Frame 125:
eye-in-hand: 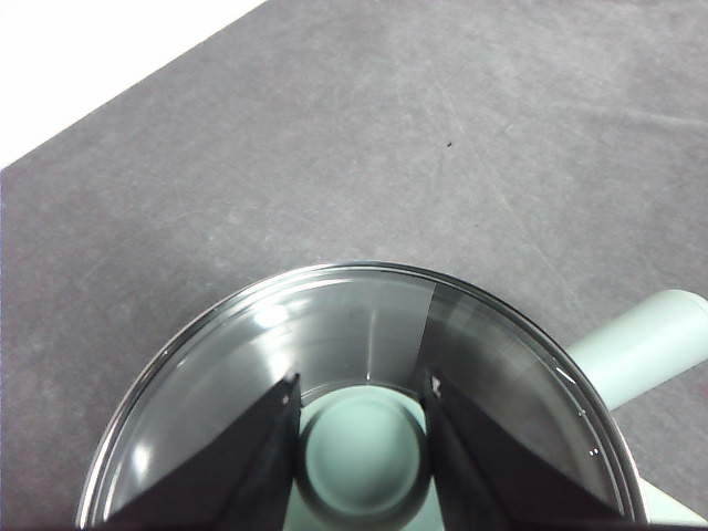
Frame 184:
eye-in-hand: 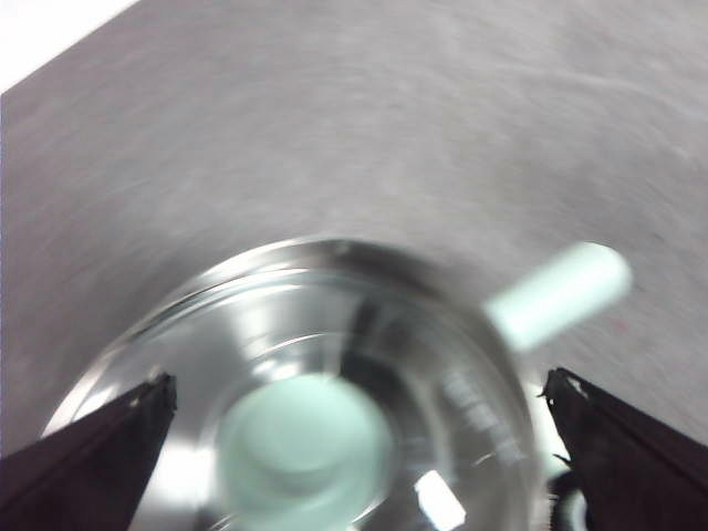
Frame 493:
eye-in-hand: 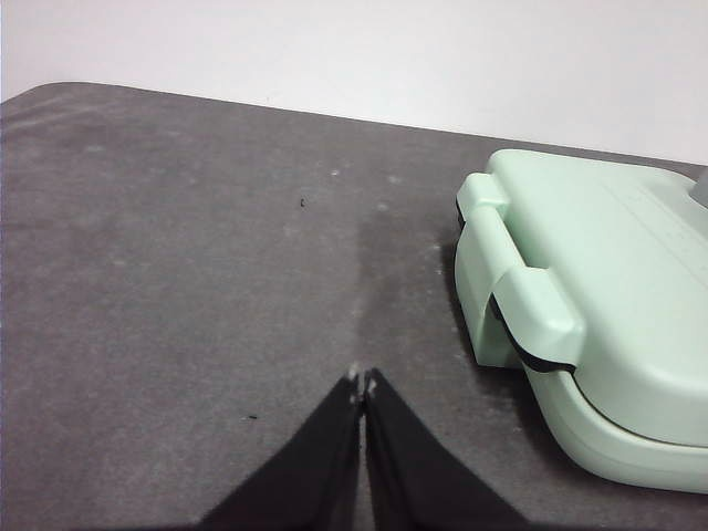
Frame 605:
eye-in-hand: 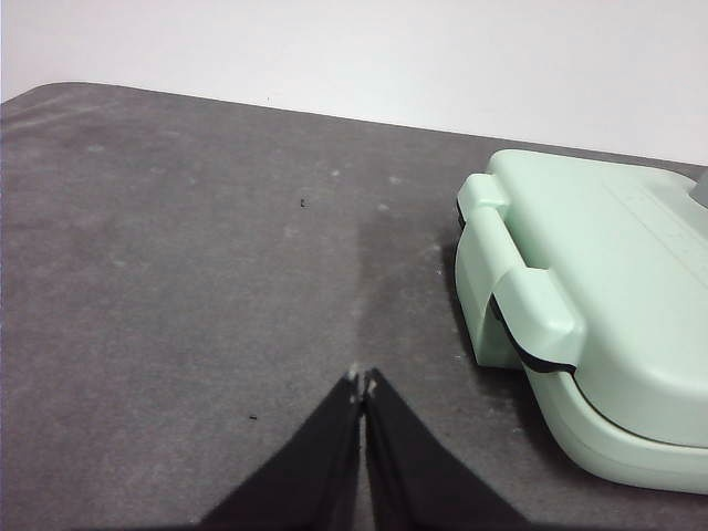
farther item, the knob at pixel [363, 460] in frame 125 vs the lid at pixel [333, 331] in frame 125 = the lid
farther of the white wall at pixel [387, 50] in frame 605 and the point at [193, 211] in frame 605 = the white wall at pixel [387, 50] in frame 605
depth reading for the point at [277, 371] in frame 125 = 18.6 cm
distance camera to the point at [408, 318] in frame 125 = 19.6 cm
